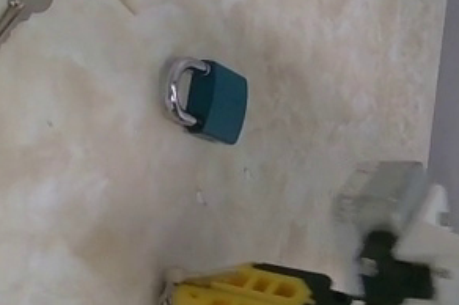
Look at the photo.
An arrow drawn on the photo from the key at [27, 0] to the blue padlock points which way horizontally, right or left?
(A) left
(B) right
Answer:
(B) right
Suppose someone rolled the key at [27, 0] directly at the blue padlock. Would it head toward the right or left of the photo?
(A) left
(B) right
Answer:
(B) right
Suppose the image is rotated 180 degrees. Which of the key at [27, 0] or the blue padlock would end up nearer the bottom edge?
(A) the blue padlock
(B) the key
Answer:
(B) the key
